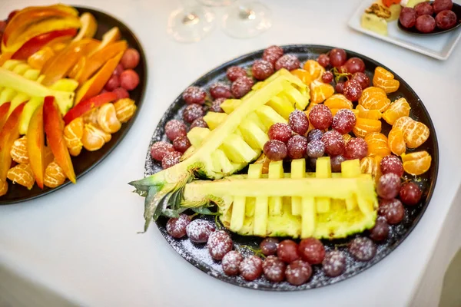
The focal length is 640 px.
depth to the fruit platter at <291, 167> - 720 mm
distance camera to the orange fruit slice at <374, 99> - 758 mm
the peeled tangerine at <74, 136> camera range - 829 mm
relative depth the wine glass base at <190, 24> wrt the red grape at <200, 230> - 254 mm
